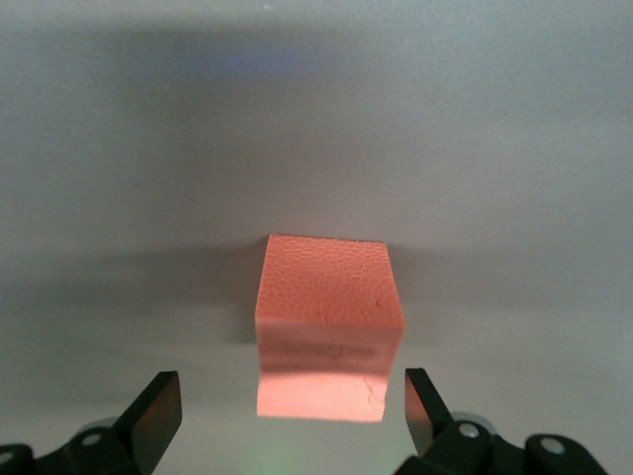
The 3D distance between pixel x=321, y=96 and pixel x=72, y=428 comes to 29 cm.
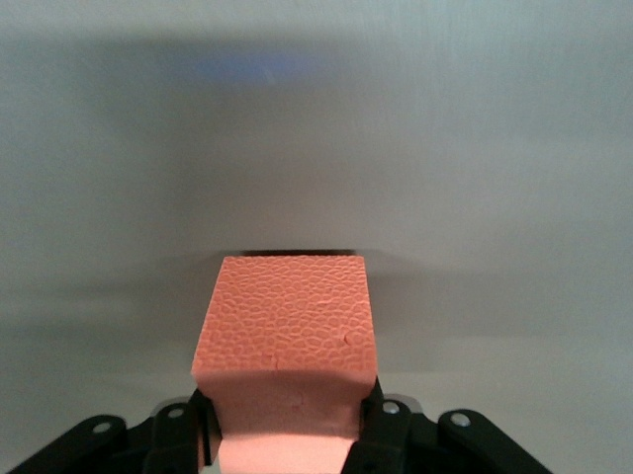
The 3D distance between pixel x=321, y=53 and pixel x=376, y=267 comes to 9 cm.
